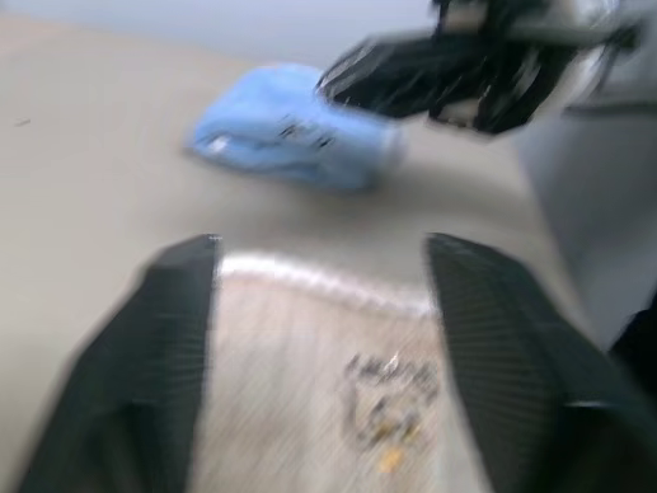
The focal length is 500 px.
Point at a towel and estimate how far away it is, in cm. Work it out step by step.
Location: (270, 126)
Endpoints: (212, 104), (402, 146)
Apparent span = sqrt((402 - 212)^2 + (146 - 104)^2) = 195 px
Actual span ≈ 15.6 cm
Depth = focal length * actual span / apparent span = 500 * 15.6 / 195 = 40.0 cm
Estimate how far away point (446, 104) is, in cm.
21.2
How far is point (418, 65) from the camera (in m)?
0.186
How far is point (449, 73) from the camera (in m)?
0.198
